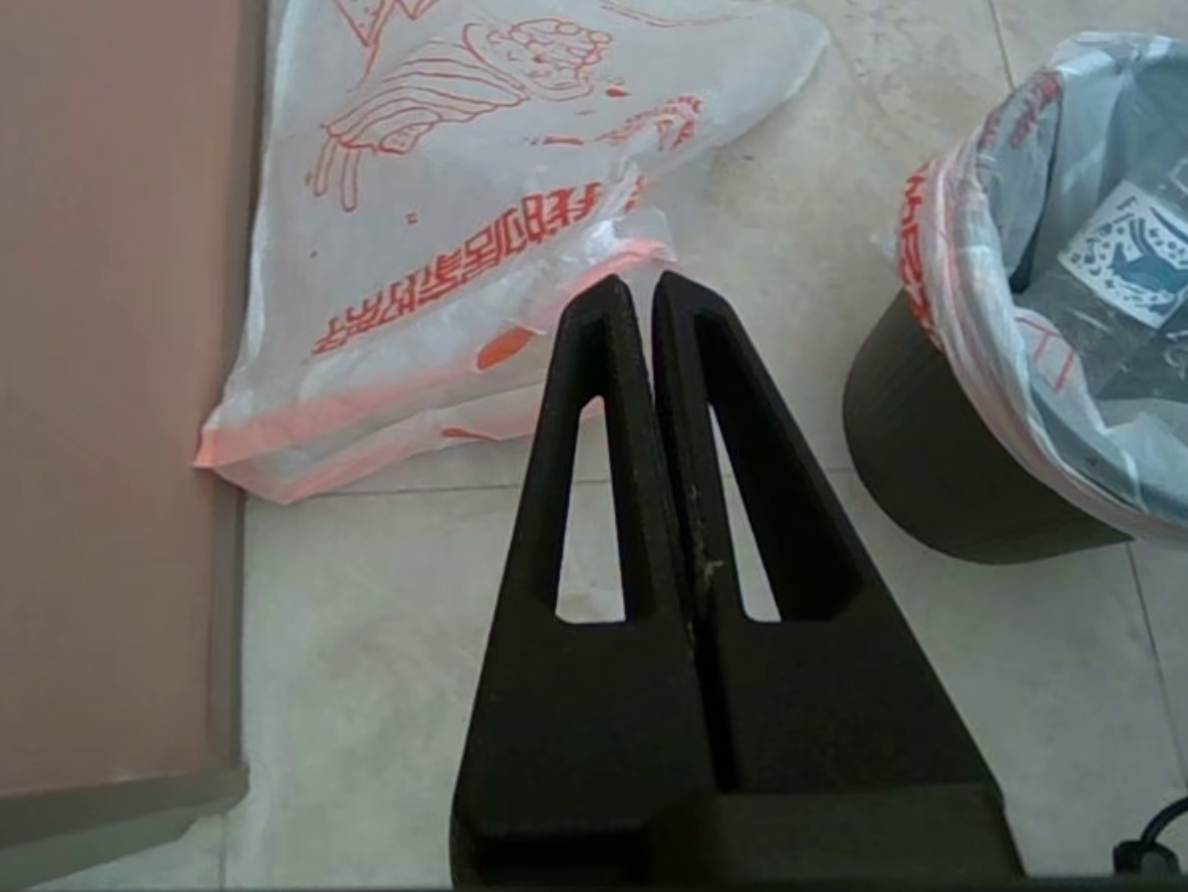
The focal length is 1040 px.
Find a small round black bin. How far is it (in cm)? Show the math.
Position in the image: (939, 470)
Edge pixels: (852, 364), (1036, 559)
Span in the image = sqrt((1036 - 852)^2 + (559 - 364)^2) = 268 px
Actual span: about 16.8 cm
Depth = focal length * actual span / span in the image = 1040 * 16.8 / 268 = 65.2 cm
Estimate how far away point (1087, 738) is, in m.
0.682
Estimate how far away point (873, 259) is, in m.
0.801
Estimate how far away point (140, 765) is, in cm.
45.6
